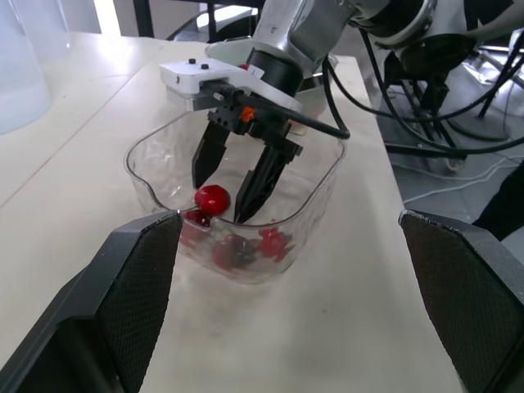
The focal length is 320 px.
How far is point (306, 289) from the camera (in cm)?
25.2
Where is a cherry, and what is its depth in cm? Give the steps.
Position in the image: (211, 198)
Endpoints: (201, 188), (224, 211)
Apparent span = √((224 - 201)² + (211 - 188)²) = 33 px
Real span ≈ 2.8 cm
Distance = focal length · real span / apparent span = 320 · 2.8 / 33 = 27.2 cm
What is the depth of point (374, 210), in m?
0.33
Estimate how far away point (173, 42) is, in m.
0.68
